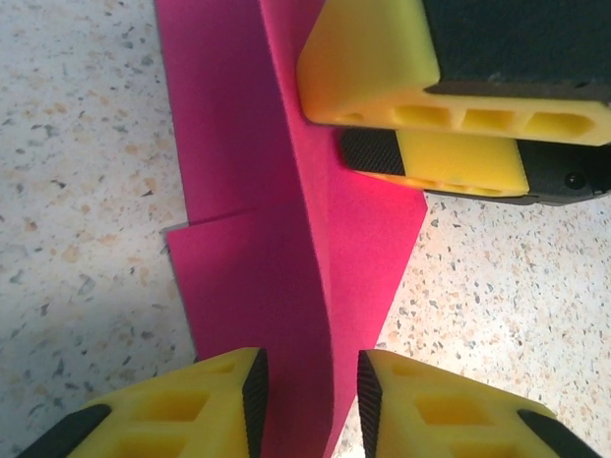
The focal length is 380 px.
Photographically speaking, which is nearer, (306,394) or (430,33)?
(430,33)

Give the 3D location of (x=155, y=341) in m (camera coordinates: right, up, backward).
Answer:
(-0.039, -0.029, -0.099)

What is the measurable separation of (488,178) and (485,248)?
0.05 metres

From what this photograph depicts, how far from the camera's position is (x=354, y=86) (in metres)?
0.07

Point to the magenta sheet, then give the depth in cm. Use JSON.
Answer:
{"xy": [287, 217], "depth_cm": 11.3}

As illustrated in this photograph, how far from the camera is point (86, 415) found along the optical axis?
6.1 cm

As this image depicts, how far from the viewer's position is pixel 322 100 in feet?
0.28

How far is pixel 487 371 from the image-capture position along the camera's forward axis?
5.68 inches

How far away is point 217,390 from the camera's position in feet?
0.23

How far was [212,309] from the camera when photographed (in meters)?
0.10

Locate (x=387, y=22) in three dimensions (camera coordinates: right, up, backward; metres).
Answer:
(0.014, 0.035, -0.064)

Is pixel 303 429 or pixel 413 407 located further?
pixel 303 429

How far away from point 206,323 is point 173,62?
0.268ft

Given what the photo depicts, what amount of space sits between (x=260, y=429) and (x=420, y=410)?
0.04 metres

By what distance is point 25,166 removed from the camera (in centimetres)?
9.7

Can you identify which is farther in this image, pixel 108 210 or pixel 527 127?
pixel 108 210

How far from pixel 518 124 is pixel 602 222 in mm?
188

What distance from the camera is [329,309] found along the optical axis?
0.11 meters
